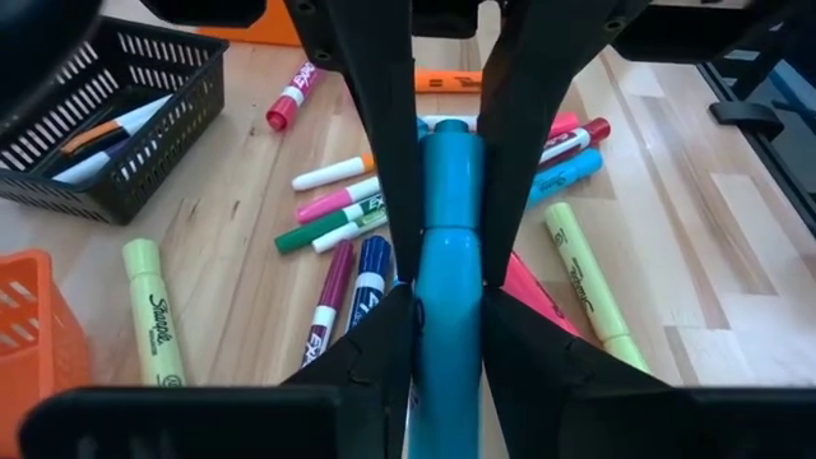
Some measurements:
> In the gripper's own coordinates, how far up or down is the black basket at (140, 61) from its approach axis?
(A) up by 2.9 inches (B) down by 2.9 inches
A
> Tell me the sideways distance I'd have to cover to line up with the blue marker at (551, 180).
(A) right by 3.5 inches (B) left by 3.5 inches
A
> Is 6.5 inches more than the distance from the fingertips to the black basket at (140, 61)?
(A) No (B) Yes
A
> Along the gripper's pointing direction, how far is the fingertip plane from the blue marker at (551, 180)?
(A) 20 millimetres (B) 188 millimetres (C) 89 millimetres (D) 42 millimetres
B
